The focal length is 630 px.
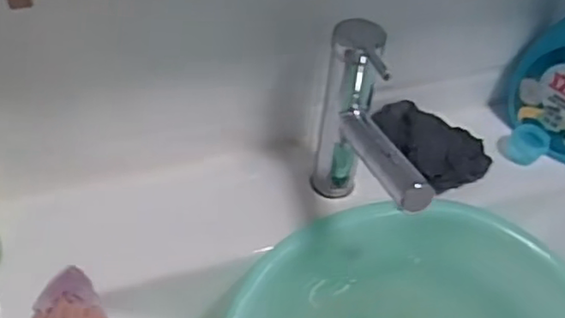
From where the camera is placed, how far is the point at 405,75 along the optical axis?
740 mm

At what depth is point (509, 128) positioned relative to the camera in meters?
0.750

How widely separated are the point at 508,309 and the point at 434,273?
3.27 inches

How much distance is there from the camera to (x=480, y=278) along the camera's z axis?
681 mm

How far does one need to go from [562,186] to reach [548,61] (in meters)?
0.162

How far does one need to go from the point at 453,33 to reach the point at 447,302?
0.985 ft

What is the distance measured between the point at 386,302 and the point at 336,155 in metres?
0.192

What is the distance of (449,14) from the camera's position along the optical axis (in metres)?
0.706

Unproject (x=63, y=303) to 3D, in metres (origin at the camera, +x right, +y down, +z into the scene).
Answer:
(-0.201, 0.132, 0.557)

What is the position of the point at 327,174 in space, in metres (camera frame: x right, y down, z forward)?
(0.046, 0.017, 0.667)

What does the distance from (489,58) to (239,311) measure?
0.419m

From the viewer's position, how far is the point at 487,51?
74.9 centimetres

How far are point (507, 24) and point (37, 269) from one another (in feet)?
1.919

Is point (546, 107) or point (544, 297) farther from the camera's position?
point (546, 107)

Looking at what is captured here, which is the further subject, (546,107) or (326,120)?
(546,107)

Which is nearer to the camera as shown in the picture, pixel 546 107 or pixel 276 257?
pixel 276 257

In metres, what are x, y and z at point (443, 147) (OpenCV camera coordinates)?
(0.169, -0.012, 0.673)

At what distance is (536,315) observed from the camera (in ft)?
2.120

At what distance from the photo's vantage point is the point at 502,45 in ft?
2.462

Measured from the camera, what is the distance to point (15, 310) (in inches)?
25.82

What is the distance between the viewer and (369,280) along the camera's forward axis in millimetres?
717
